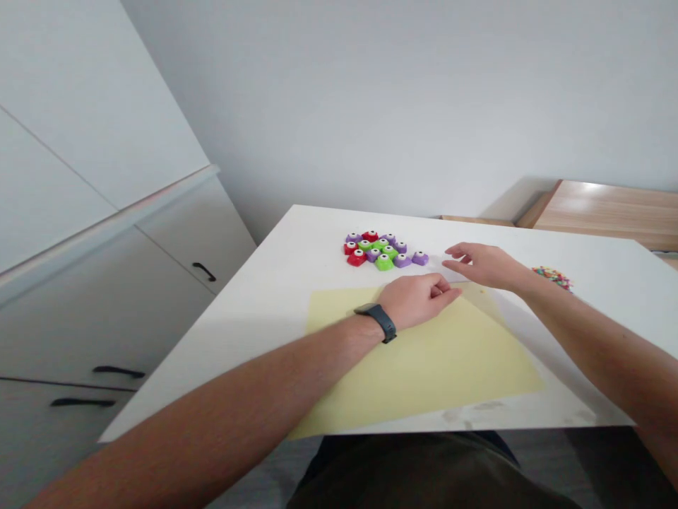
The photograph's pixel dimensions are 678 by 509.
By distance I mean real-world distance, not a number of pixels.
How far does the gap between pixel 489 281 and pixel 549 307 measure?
82mm

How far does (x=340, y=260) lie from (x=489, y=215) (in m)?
0.96

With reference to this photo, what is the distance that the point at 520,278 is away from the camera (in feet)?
0.77

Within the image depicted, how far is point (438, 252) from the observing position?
429 mm

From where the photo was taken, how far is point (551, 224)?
2.966 feet

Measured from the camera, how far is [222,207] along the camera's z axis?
938 mm

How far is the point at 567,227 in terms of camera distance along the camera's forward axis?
2.908 ft

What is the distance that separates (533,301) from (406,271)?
0.713ft

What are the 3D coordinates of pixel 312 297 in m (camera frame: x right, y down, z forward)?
(-0.037, 0.088, 0.372)

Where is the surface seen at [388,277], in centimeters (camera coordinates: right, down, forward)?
(8.9, 5.6, 39.8)

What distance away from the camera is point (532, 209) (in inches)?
32.65

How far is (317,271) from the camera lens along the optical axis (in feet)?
1.36

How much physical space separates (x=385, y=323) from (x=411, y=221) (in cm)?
33.6

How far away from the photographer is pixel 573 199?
2.817ft

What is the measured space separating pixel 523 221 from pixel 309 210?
104.5 cm

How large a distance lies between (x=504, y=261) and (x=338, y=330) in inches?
9.68

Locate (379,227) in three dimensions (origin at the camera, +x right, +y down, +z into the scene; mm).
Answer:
(89, -80, 492)

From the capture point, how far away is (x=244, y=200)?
1.07m
